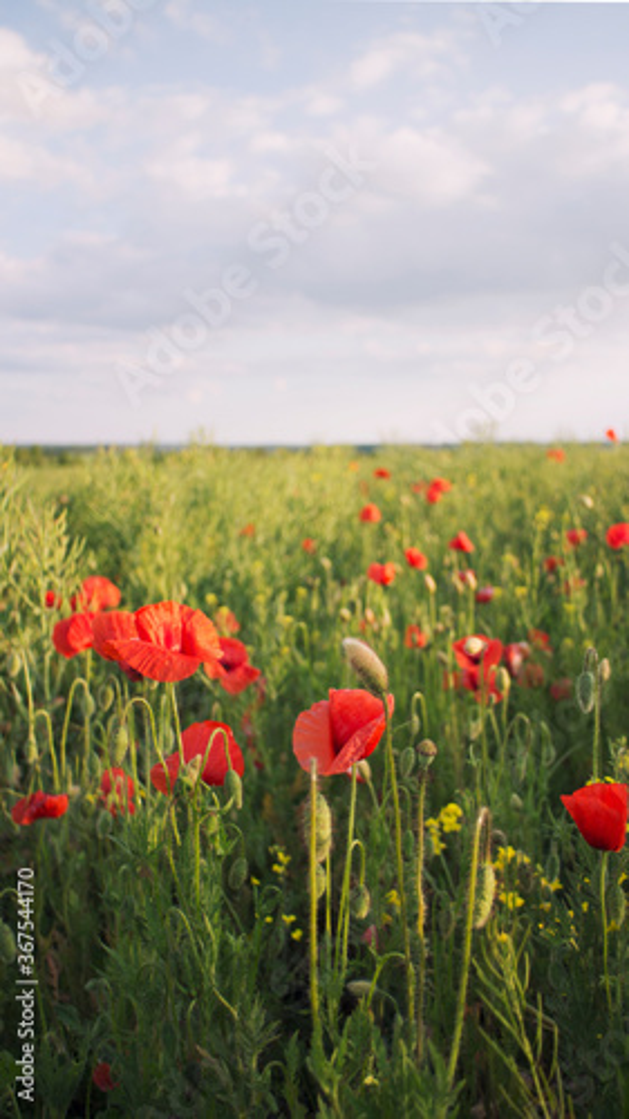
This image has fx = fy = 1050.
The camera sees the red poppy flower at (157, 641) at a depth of 569 mm.
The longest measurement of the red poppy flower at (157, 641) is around 68 mm.
